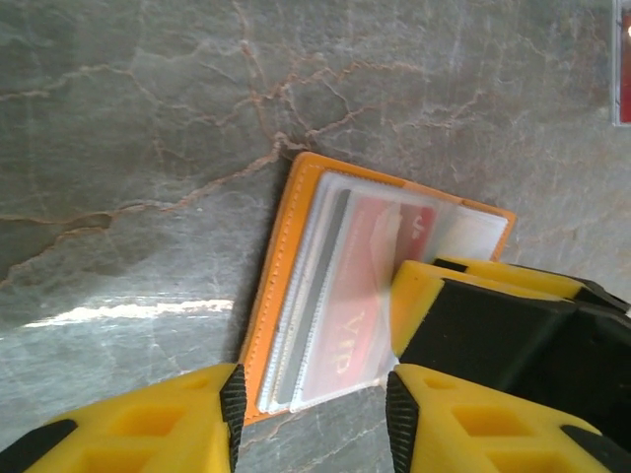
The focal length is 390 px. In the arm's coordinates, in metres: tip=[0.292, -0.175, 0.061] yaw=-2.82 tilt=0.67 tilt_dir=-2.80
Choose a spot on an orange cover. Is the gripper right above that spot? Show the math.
Orange cover: at (310, 165)
Where the gripper would land: (222, 291)
Gap right in the picture: about 0.033 m
Gap up in the picture: about 0.040 m
Picture right, in the arm's axes = (cos(yaw), sin(yaw)) = (cos(-2.82), sin(-2.82)) = (-0.949, -0.316)
Picture up, in the arm's axes = (-sin(yaw), cos(yaw)) = (0.316, -0.949)
Move = gap right * picture right + gap up * picture up = 0.033 * (-0.949, -0.316) + 0.040 * (0.316, -0.949) = (-0.019, -0.048) m
Goal = tip + move = (0.292, -0.175) + (-0.019, -0.048) = (0.273, -0.223) m
Length of the move = sqrt((-0.019)^2 + (-0.048)^2) = 0.052 m
Lined up (within 0.02 m)? 0.052 >= 0.02, so no
